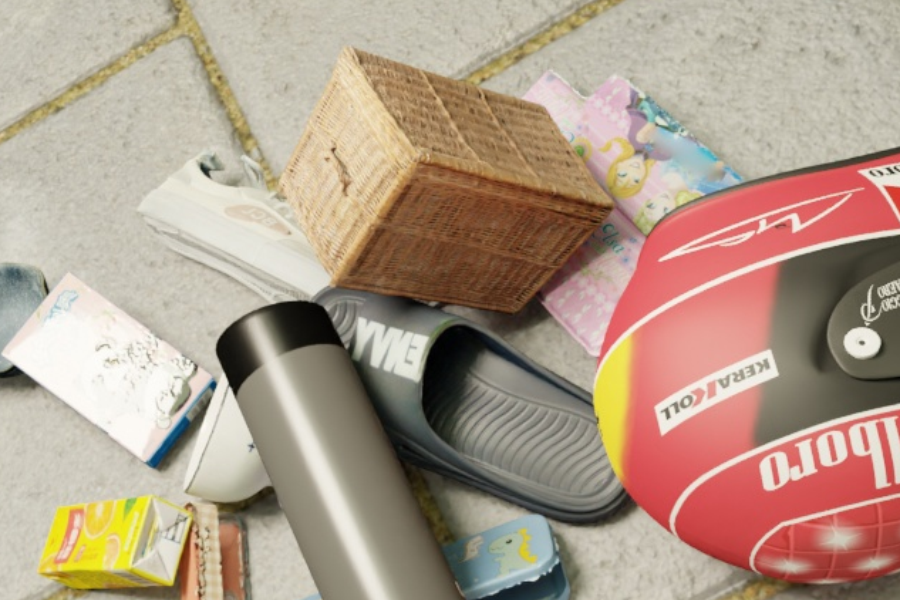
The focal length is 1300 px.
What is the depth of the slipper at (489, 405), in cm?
88.9
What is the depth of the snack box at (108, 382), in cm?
104.0
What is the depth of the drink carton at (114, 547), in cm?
96.6
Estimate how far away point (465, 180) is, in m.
0.825
